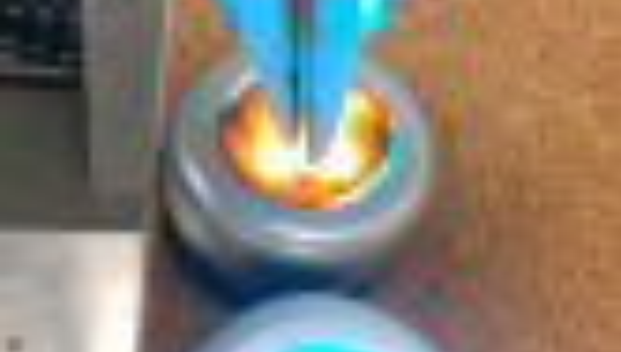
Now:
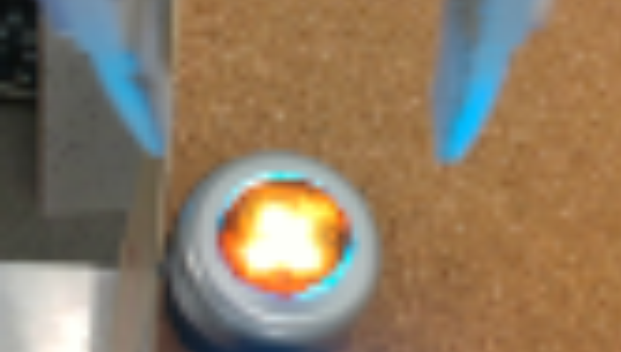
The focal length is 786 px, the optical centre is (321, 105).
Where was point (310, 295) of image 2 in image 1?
[340, 204]
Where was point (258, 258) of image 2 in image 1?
[271, 161]
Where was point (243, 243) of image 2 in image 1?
[251, 142]
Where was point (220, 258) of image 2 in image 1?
[221, 159]
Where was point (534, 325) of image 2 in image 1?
out of view
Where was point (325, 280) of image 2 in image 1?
[360, 186]
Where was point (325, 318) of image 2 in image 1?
[362, 234]
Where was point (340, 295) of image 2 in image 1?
[381, 206]
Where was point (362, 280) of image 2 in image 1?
[411, 188]
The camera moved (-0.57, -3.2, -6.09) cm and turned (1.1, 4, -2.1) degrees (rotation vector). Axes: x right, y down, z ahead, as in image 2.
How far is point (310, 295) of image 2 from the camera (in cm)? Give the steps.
Same point in image 1: (340, 204)
Lens distortion: small
With the camera's turn undone = (340, 204) rotated by (-1.1, -4, 2.1) degrees = (281, 219)
Parallax in y = 219 - 295 = -76 px
Pixels from centre = 219 - 105 = 114 px
Depth = (focal length * move down - pixels from centre * move ahead) / parallax = (786 * (-3.2) - 114 * (-6.09)) / (-76) = (-2515.2 - (-694.26)) / (-76) = -1820.94 / (-76) = 24.0 cm
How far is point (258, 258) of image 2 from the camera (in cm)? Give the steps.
Same point in image 1: (271, 161)
Lens distortion: small
With the camera's turn undone = (271, 161) rotated by (-1.1, -4, 2.1) degrees = (213, 174)
Parallax in y = 174 - 258 = -84 px
Pixels from centre = 174 - 105 = 69 px
Depth = (focal length * move down - pixels from centre * move ahead) / parallax = (786 * (-3.2) - 69 * (-6.09)) / (-84) = (-2515.2 - (-420.21)) / (-84) = -2094.99 / (-84) = 24.9 cm
